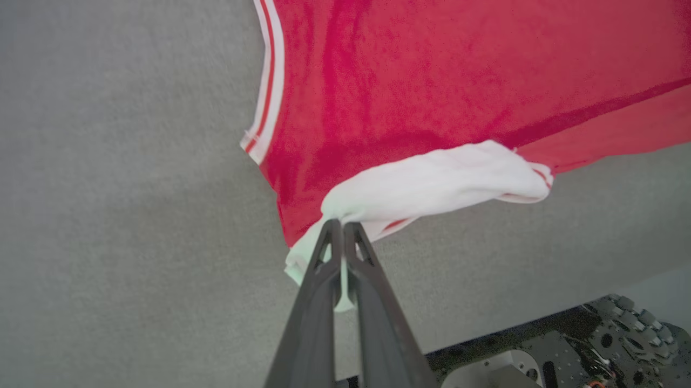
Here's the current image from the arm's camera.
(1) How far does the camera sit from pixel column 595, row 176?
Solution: Roughly 0.223m from the viewpoint.
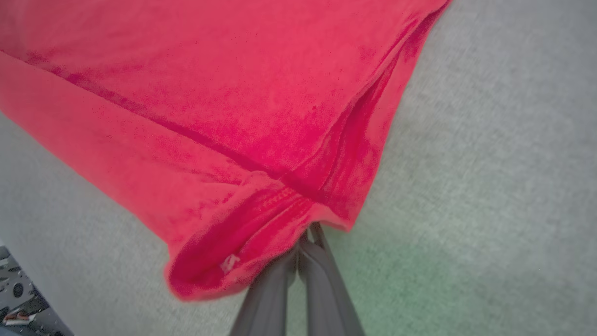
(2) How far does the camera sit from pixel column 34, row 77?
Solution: Roughly 0.165m from the viewpoint.
